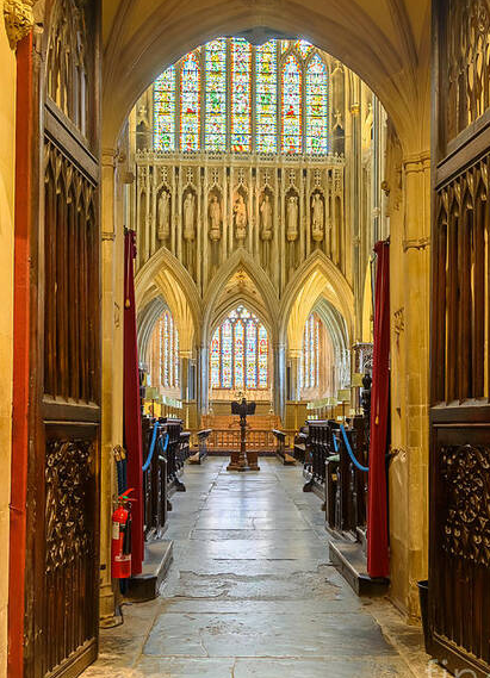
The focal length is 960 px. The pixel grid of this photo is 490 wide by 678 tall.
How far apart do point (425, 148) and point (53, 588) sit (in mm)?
3666

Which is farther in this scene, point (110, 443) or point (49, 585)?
point (110, 443)

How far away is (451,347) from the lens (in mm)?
4964

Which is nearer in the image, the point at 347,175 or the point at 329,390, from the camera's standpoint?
the point at 347,175

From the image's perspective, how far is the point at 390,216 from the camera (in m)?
6.86

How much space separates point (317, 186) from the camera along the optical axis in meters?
25.6

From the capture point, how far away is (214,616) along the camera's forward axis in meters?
6.22

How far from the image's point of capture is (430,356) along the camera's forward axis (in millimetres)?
5114

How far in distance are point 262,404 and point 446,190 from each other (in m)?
25.1

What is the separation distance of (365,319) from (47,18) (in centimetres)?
1936

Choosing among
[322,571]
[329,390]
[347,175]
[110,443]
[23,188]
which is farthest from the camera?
[329,390]

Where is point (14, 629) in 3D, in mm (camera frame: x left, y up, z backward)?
(910, -1150, -3883)

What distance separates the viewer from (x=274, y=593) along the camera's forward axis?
22.7ft

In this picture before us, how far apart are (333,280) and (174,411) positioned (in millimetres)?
5584

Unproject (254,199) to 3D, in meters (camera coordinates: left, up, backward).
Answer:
(-0.26, 3.75, -25.57)

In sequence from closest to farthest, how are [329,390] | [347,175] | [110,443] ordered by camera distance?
1. [110,443]
2. [347,175]
3. [329,390]

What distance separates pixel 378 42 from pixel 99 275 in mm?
2745

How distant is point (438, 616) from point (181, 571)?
3.30 metres

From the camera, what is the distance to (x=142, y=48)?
6675 millimetres

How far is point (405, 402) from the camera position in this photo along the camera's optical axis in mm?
6318

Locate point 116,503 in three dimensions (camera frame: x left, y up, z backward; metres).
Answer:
(0.81, -1.04, -6.12)

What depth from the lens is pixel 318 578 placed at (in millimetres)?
7517

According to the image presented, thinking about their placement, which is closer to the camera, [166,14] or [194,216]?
[166,14]
